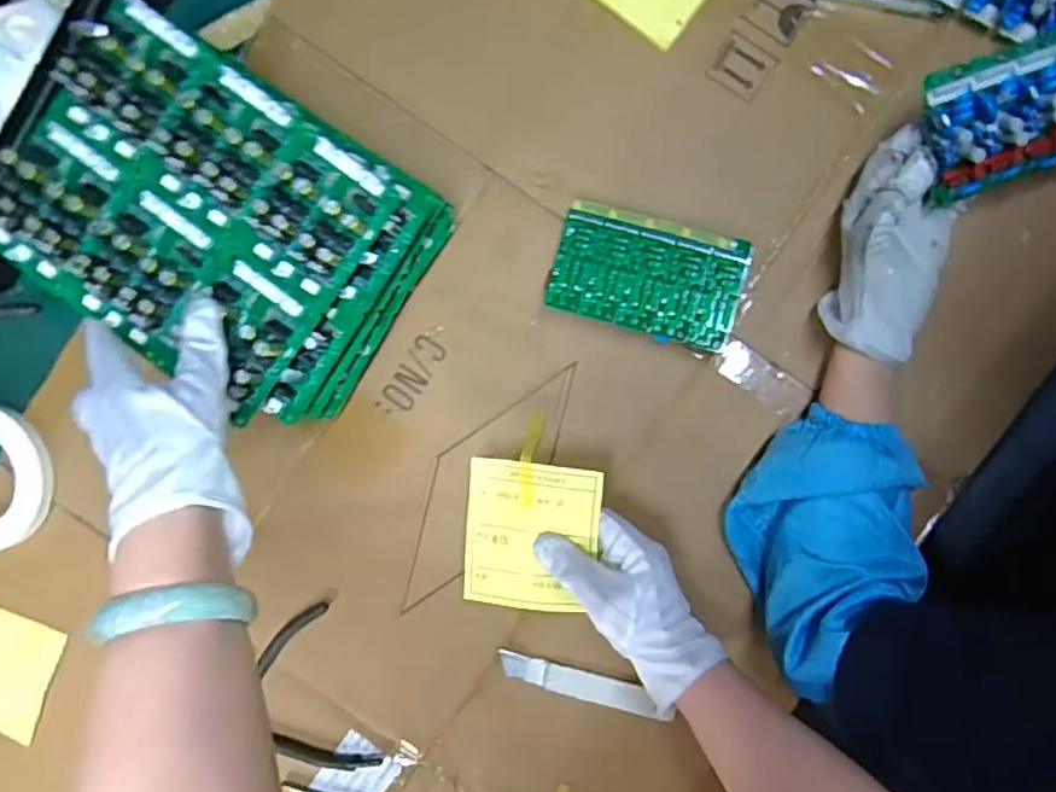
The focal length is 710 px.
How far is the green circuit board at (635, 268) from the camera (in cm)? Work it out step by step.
Endpoints: (555, 252), (740, 304)
True size ≈ 13.6 cm
Apparent size = √((740 − 555)² + (304 − 252)²) = 192 px
Distance from the camera = focal length × true size / apparent size = 710 × 13.6 / 192 = 50.3 cm
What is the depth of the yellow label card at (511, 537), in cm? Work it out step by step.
Endpoints: (531, 462), (531, 610)
True size ≈ 10.4 cm
Apparent size = 610 − 462 = 148 px
Distance from the camera = focal length × true size / apparent size = 710 × 10.4 / 148 = 49.9 cm
